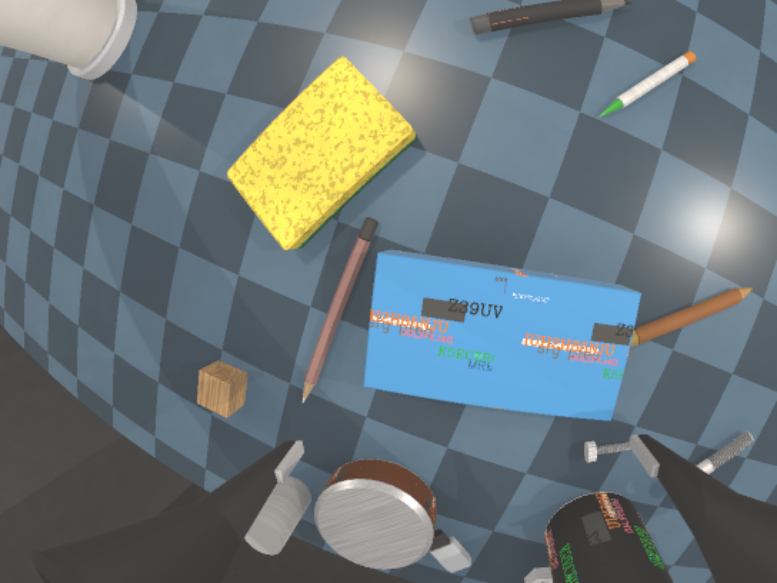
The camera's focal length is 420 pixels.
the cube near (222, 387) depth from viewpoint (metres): 0.247
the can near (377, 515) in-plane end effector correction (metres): left 0.056 / down 0.125
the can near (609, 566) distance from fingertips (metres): 0.168
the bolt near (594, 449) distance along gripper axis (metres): 0.136
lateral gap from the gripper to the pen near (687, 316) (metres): right 0.144
